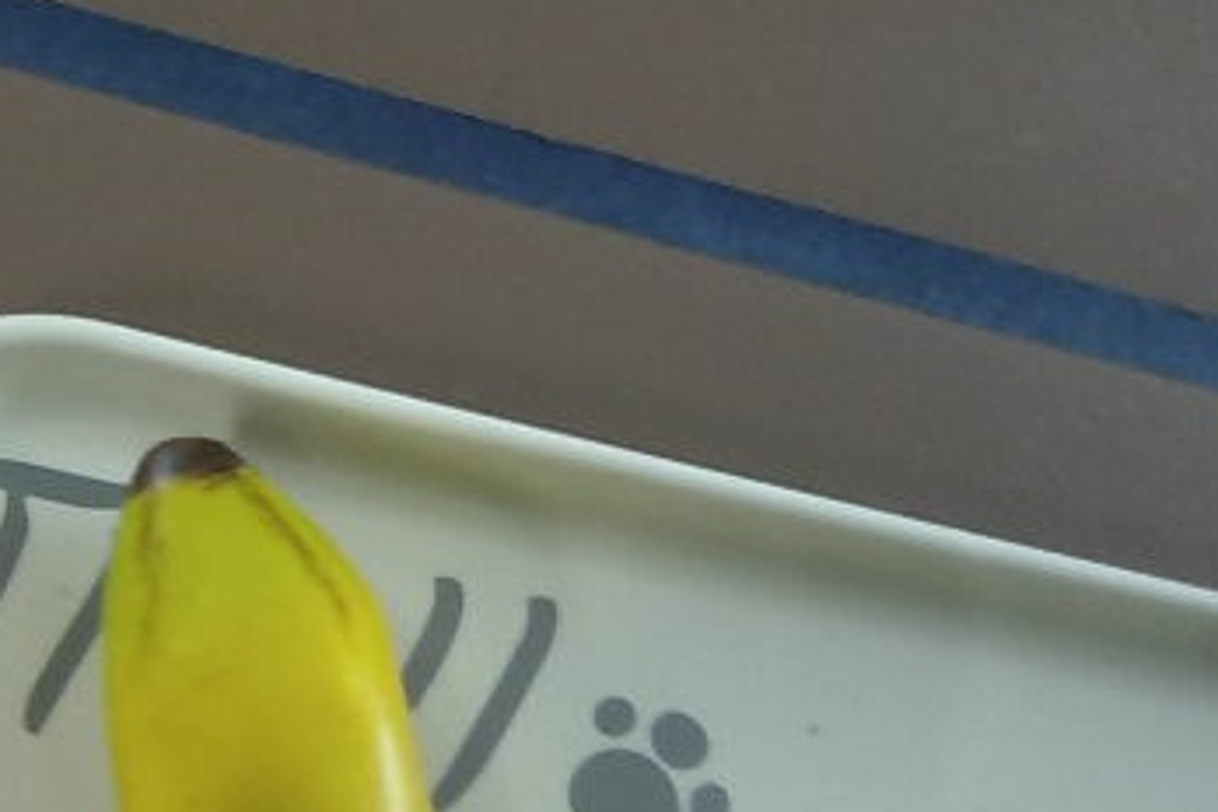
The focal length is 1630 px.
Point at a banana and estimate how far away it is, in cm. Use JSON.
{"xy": [260, 726], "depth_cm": 16.1}
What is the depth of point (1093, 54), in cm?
21.8
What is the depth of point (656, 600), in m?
0.20
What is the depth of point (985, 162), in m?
0.21
